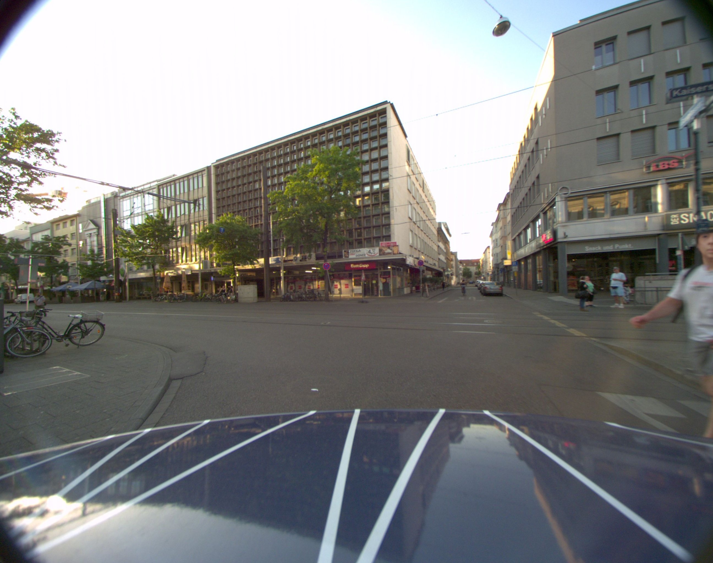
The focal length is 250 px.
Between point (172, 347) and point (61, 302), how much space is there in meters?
53.6

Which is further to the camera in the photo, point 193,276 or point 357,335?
point 193,276

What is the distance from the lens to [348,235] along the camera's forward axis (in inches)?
978

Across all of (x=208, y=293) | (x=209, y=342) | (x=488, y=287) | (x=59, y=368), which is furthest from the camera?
(x=208, y=293)

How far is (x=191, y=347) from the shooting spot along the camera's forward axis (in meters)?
7.31

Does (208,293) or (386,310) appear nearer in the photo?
(386,310)

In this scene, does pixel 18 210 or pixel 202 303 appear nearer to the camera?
pixel 18 210

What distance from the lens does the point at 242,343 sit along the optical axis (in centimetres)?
764

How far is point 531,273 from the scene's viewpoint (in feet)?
92.6

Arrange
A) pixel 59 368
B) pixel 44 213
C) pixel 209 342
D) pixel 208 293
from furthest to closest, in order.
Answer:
pixel 208 293 → pixel 44 213 → pixel 209 342 → pixel 59 368

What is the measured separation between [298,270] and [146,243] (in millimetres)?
19314

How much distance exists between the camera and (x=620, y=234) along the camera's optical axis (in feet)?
53.9

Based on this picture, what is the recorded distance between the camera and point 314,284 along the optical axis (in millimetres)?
27008

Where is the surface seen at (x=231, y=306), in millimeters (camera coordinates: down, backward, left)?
(1893, -21030, 10624)

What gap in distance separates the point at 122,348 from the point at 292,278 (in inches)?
829

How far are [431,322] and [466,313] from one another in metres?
3.22

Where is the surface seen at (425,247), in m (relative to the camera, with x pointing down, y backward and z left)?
(-5.43, -36.96, -9.99)

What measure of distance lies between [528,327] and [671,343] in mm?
7347

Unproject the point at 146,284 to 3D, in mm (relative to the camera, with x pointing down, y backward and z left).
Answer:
(-51, -39537, 33351)

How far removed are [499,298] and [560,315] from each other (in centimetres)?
1213

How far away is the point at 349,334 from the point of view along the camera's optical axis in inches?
329

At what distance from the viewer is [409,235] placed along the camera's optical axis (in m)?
27.6

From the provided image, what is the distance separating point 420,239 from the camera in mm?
33431
